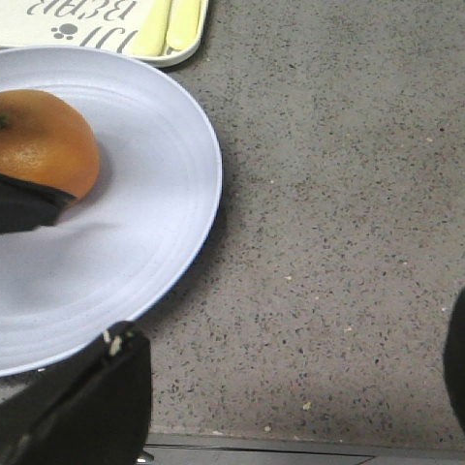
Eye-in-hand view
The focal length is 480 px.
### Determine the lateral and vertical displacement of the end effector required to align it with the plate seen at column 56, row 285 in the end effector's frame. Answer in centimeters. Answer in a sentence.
It's 13.3 centimetres to the left and 5.9 centimetres down.

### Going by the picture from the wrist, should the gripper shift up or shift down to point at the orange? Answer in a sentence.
That's a move up.

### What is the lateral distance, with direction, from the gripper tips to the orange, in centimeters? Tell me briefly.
13.6 centimetres to the left or so.

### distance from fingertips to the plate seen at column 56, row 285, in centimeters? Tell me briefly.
About 20.5 centimetres.

